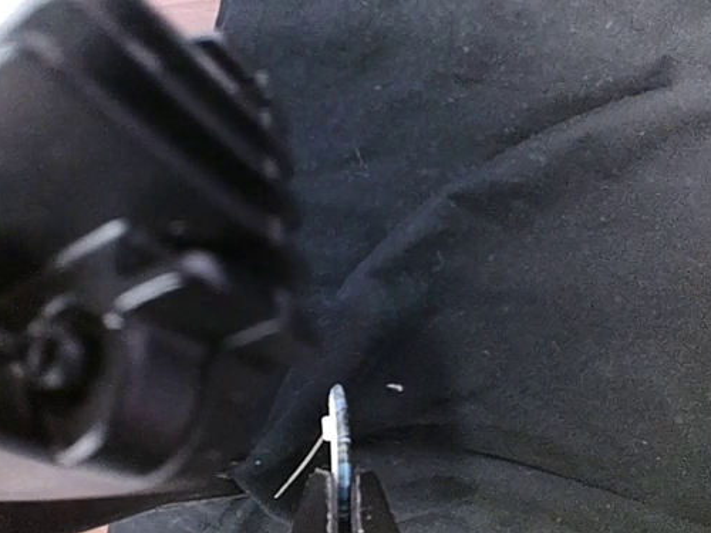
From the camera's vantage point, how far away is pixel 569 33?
0.174 m

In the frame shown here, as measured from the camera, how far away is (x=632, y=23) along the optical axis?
16.5 cm

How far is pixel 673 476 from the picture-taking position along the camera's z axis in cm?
13.4

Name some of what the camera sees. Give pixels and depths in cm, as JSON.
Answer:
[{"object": "brooch", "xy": [339, 445], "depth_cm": 9.9}]

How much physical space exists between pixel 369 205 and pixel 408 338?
55 mm

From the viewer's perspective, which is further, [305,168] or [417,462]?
[305,168]

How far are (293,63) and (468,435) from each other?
0.601ft

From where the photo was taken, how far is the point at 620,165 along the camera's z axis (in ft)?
0.525

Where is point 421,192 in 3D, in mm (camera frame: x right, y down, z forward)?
(26, -29, 186)

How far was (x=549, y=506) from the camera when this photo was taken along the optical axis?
0.146 metres

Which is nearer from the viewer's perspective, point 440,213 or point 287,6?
point 440,213

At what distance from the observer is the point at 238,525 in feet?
0.584

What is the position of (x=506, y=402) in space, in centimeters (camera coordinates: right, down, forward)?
(5.3, 4.8, 15.9)

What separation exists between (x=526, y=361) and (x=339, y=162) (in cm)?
10.9

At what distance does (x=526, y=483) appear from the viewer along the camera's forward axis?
0.150 metres

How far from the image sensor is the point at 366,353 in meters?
0.174

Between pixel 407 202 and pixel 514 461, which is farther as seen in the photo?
pixel 407 202
